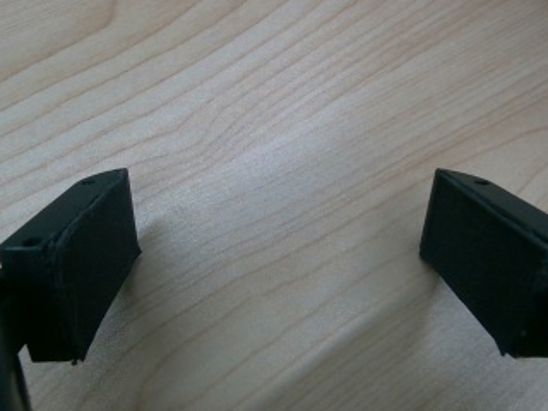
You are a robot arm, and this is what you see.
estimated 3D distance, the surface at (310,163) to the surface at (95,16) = 4in
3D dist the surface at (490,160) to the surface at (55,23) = 6in
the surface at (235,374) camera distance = 4in
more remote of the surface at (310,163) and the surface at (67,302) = the surface at (310,163)
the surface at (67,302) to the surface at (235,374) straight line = 2in
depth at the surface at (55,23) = 5in
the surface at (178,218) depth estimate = 4in
